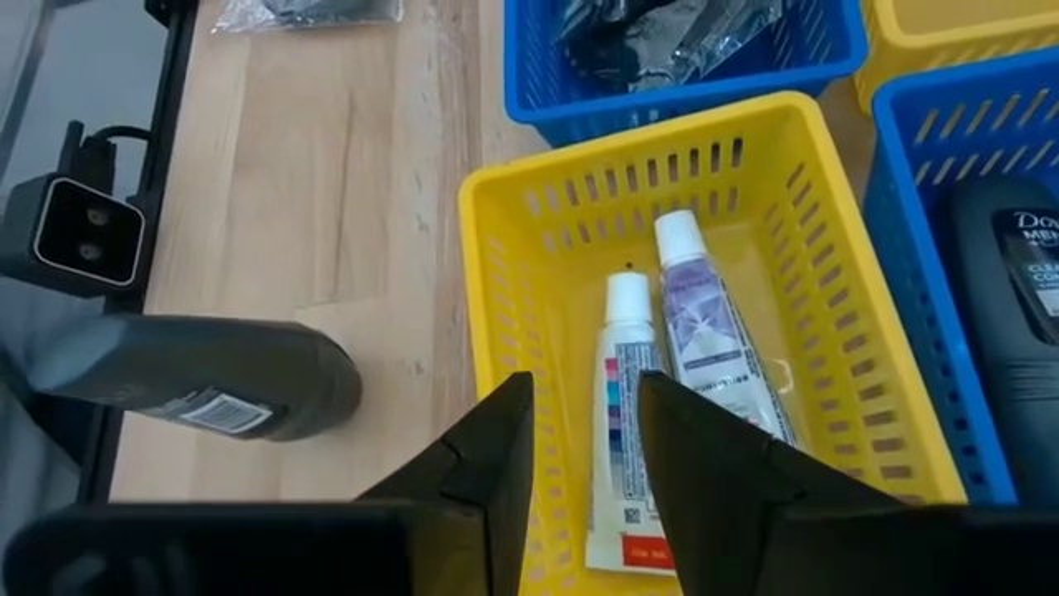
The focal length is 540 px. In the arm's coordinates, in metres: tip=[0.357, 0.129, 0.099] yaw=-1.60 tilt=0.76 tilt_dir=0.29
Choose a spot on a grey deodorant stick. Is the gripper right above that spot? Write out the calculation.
Grey deodorant stick: at (197, 381)
Where the gripper would land: (628, 431)
Offset right in the picture ≈ -0.110 m
Offset up in the picture ≈ 0.009 m
Picture right, in the arm's axes = (cos(yaw), sin(yaw)) = (cos(-1.60), sin(-1.60)) = (-0.029, -1.000)
Picture up, in the arm's axes = (-sin(yaw), cos(yaw)) = (1.000, -0.029)
Move = offset right · picture right + offset up · picture up = -0.110 · (-0.029, -1.000) + 0.009 · (1.000, -0.029) = (0.012, 0.110) m
Goal = tip + move = (0.357, 0.129) + (0.012, 0.110) = (0.369, 0.239) m
Distance to move = √(0.012² + 0.110²) = 0.111 m
Lined up (within 0.02 m)? 0.111 ≥ 0.02, so no
